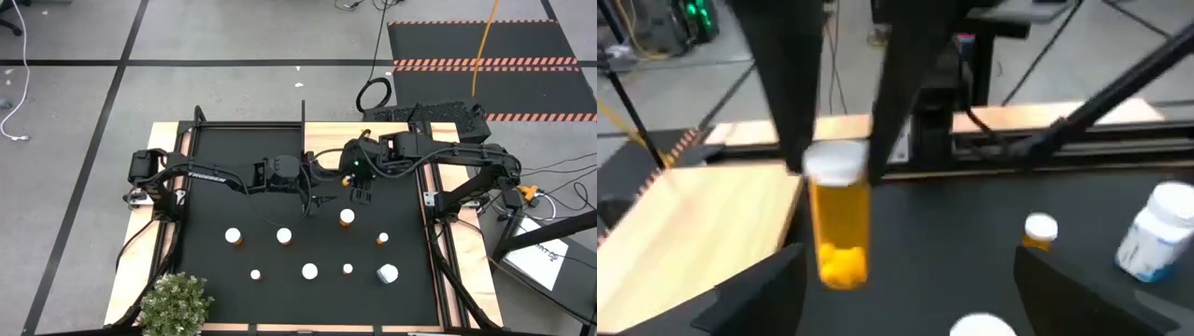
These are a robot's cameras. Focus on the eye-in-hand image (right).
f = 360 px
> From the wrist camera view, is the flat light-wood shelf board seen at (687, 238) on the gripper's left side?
yes
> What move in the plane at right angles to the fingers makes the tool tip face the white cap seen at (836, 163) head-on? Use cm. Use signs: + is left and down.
2.5, -2.5
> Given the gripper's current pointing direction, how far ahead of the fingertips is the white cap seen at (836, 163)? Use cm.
2.6
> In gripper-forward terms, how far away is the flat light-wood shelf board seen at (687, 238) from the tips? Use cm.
23.2
